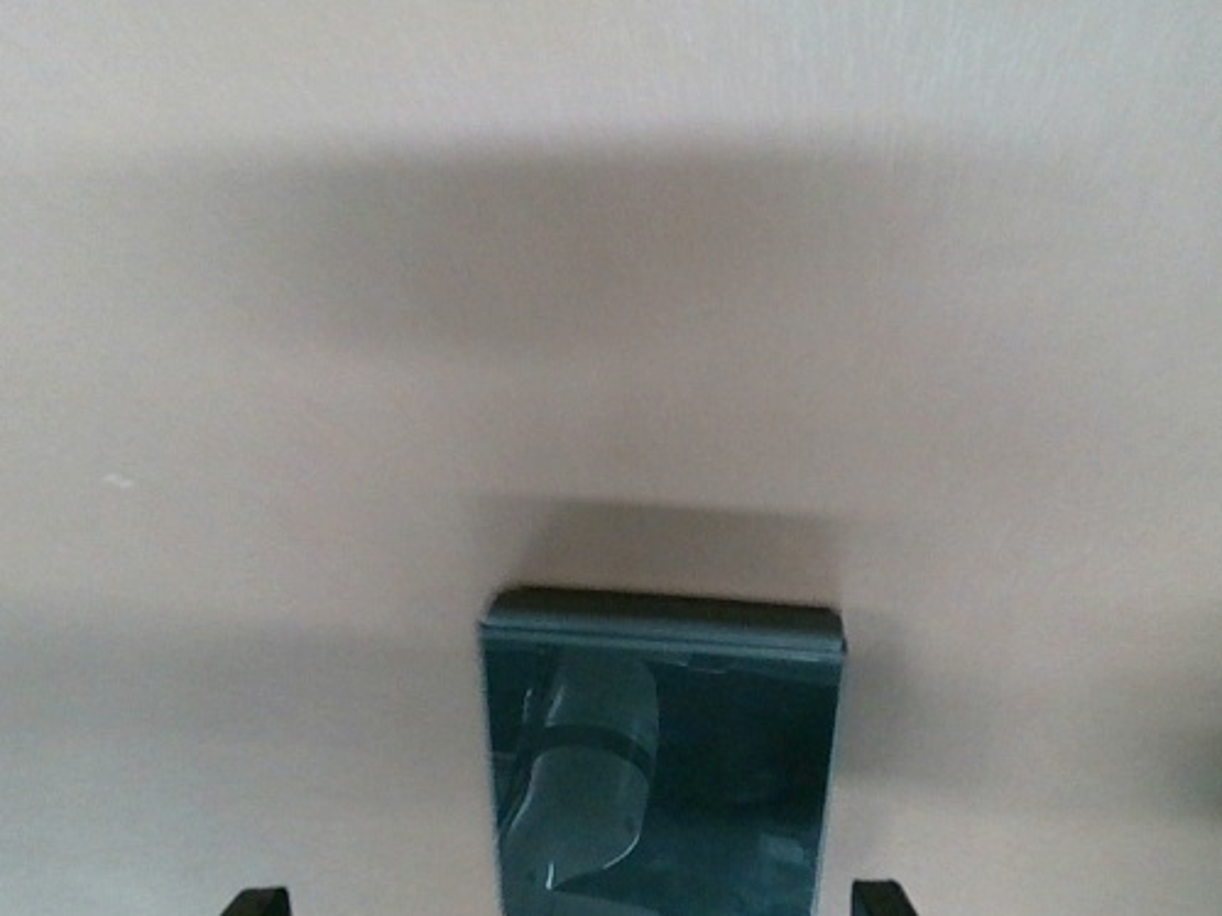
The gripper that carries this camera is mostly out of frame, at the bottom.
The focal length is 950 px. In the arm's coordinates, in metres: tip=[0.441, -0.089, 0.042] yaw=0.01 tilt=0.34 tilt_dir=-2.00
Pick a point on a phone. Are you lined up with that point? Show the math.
Phone: at (669, 772)
Going straight down, the gripper lands at: (605, 777)
Error right in the image ≈ 0.013 m
Error up in the image ≈ 0.003 m
Image right, in the arm's axes = (cos(yaw), sin(yaw)) = (cos(0.01), sin(0.01)) = (1.000, 0.010)
Image up, in the arm's axes = (-sin(yaw), cos(yaw)) = (-0.010, 1.000)
Move = error right × image right + error up × image up = 0.013 × (1.000, 0.010) + 0.003 × (-0.010, 1.000) = (0.013, 0.003) m
New position = tip + move = (0.441, -0.089) + (0.013, 0.003) = (0.454, -0.086) m
Length of the move = √(0.013² + 0.003²) = 0.013 m
Lined up (within 0.02 m)? 0.013 < 0.02, so yes
